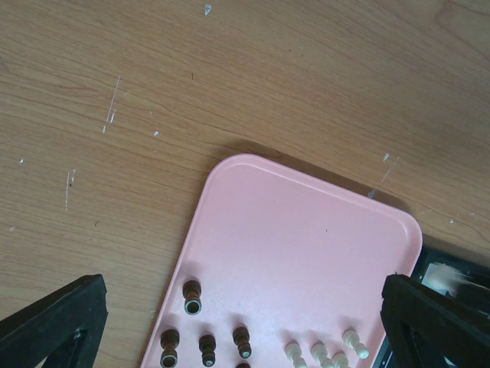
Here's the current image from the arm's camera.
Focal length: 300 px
How distant is the pink tray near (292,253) from the gripper fingertips in cm?
19.1 centimeters.
